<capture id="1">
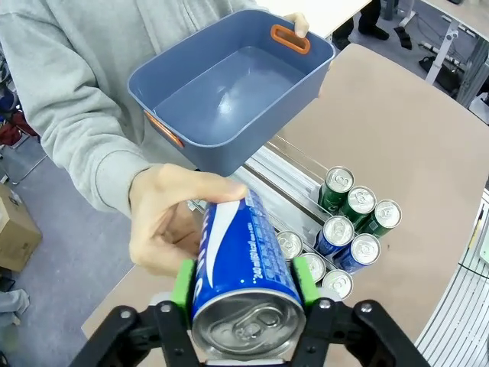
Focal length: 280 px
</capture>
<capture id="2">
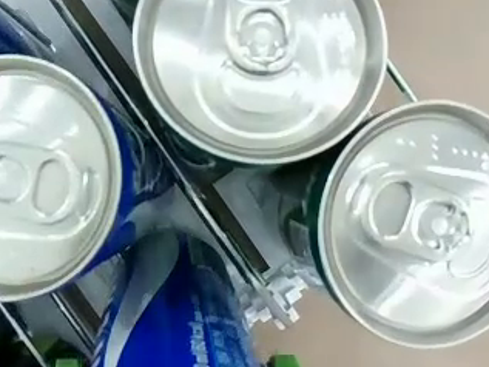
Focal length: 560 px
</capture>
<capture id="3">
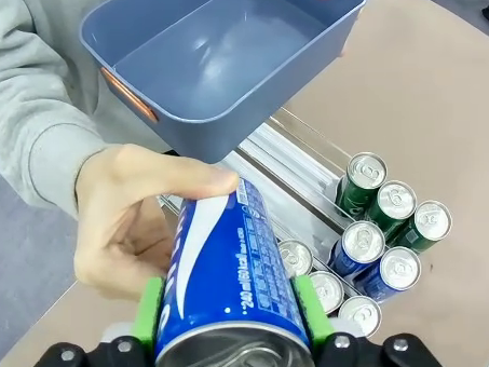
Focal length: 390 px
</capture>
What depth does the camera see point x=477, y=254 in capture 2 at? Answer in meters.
0.114 m
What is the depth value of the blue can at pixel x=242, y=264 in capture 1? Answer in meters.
0.114 m
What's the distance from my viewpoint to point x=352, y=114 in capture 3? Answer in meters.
0.675 m
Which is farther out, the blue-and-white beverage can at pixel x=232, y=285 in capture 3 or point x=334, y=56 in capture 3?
Point x=334, y=56 in capture 3
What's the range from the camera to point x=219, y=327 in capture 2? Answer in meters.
0.135 m
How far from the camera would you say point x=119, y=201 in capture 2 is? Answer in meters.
0.113 m
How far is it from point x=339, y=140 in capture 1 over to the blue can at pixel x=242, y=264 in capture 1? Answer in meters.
0.611 m
